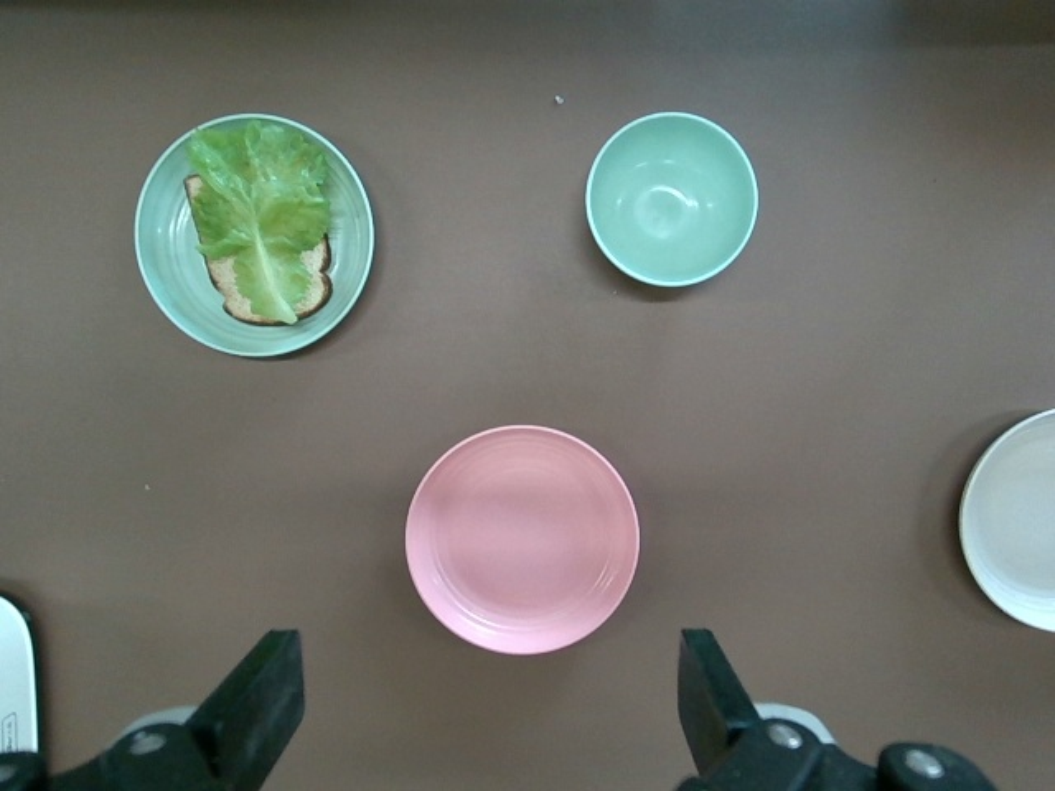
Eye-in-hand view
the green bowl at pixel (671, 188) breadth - 13.6 centimetres.
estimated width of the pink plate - 19.6 centimetres.
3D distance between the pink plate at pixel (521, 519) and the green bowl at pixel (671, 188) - 31.2 centimetres.
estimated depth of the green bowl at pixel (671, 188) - 53.5 centimetres.
